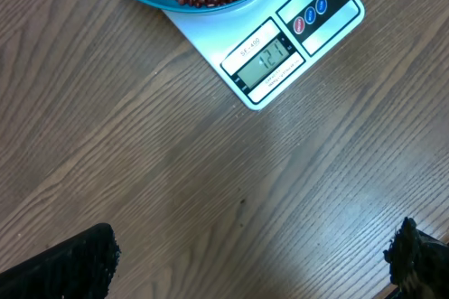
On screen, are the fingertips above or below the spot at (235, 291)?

In the image, the fingertips are above the spot at (235, 291).

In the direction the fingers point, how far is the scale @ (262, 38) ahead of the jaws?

Estimated 22.6 cm.

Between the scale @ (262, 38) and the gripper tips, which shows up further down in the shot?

In the shot, the gripper tips appear further down.

